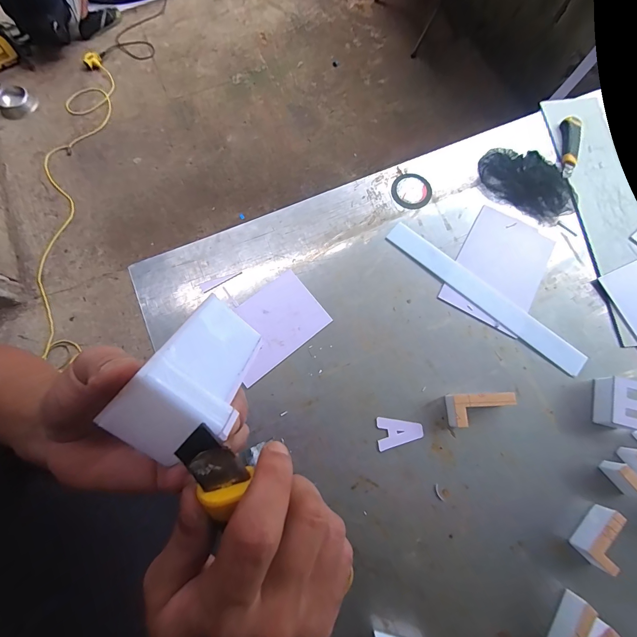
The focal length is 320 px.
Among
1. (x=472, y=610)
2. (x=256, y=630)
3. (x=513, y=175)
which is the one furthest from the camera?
(x=513, y=175)

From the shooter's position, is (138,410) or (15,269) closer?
(138,410)

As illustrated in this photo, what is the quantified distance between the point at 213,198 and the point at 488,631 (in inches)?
71.14

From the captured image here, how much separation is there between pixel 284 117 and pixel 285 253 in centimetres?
146.5

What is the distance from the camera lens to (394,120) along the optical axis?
1.80 metres

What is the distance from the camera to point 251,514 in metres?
0.13

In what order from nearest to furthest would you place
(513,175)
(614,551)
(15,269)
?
(614,551) → (513,175) → (15,269)

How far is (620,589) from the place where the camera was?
55.9 centimetres

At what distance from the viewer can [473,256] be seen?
2.270ft

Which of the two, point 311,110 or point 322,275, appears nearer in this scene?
point 322,275

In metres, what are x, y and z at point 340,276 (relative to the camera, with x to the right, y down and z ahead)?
(0.046, -0.087, 0.674)

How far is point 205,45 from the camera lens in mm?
2003

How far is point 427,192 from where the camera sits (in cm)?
73.5

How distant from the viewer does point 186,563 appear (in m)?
0.15

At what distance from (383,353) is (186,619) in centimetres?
53.3

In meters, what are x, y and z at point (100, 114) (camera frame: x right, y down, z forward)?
(-1.230, -1.149, 1.827)

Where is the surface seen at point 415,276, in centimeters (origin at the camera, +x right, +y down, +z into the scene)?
(20.3, -8.8, 68.1)

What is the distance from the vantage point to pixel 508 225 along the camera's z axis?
0.71m

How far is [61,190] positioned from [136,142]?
1.527 ft

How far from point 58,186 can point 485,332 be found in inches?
84.04

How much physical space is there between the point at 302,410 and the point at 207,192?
4.822 ft

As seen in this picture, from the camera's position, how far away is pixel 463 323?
2.142 feet

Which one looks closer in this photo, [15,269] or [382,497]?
[382,497]
